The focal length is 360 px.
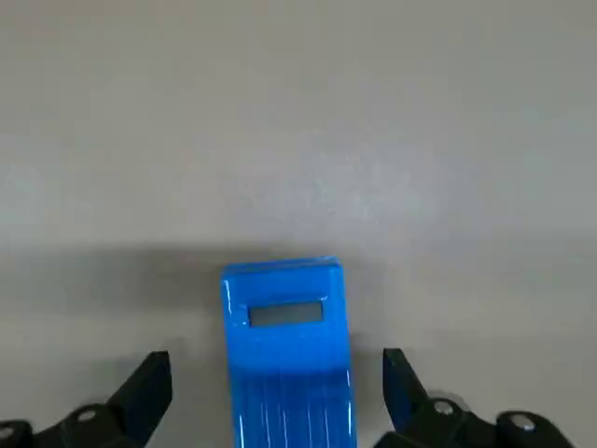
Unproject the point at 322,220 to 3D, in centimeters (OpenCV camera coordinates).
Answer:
(1.1, -0.2, 18.1)

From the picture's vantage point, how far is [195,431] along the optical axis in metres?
0.175

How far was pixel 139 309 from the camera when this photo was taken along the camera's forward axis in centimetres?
17.5

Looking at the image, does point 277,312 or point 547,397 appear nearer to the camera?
point 277,312

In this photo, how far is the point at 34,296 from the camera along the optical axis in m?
0.173

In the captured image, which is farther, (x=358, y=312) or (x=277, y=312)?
(x=358, y=312)

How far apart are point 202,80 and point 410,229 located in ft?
0.423

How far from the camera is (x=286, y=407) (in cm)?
14.6

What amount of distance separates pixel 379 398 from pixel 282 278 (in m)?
0.089

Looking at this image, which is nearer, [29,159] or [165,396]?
[165,396]

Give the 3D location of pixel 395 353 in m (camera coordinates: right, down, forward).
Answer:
(0.036, 0.047, 0.133)

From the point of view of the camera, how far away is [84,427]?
91mm

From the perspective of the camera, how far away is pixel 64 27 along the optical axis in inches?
6.91

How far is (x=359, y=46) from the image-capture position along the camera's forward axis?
18.5cm

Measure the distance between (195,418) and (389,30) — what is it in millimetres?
219

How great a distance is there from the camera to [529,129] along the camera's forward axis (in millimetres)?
190

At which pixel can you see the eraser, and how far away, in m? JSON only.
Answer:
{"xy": [286, 351], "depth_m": 0.147}

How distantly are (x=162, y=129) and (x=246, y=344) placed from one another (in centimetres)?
11.1
